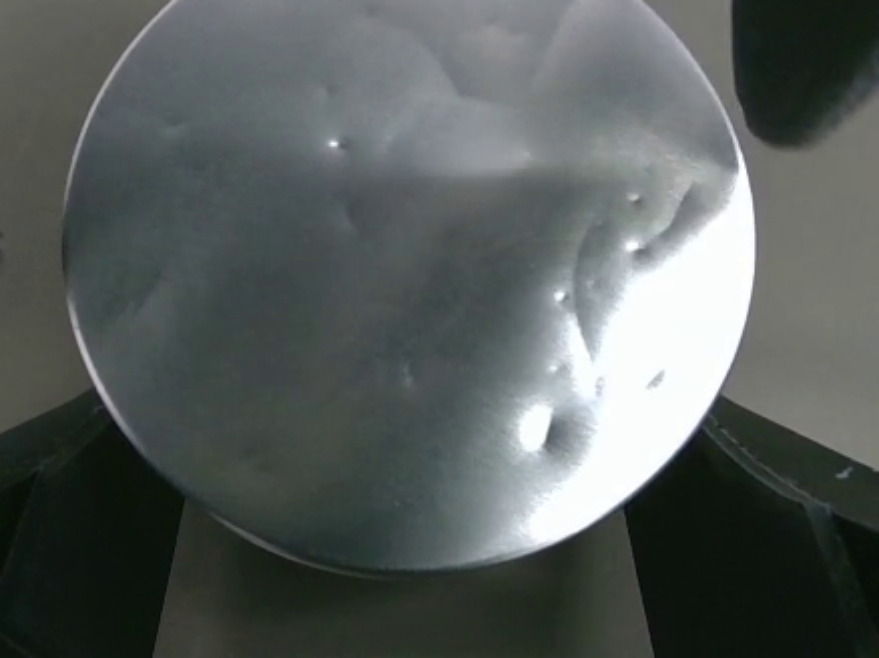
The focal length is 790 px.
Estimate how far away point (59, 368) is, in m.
0.15
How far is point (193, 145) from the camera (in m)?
0.09
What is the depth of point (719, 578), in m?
0.09
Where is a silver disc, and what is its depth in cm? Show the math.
Location: (410, 225)
Edges: (65, 243), (753, 243)
Apparent span = 753 - 65 = 688 px
Actual span ≈ 8.1 cm
Depth = focal length * actual span / apparent span = 790 * 8.1 / 688 = 9.3 cm
